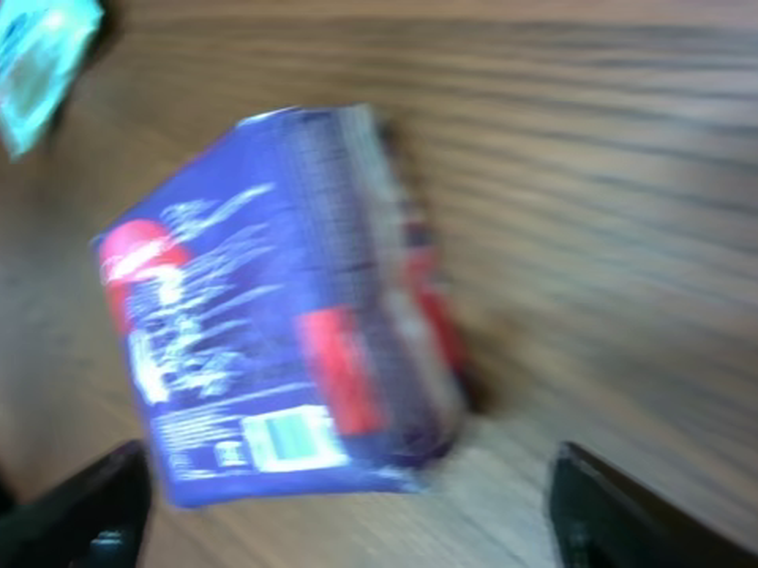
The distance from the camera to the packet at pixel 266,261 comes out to 159mm.
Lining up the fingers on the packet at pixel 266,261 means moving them 26mm to the left and 11mm up.
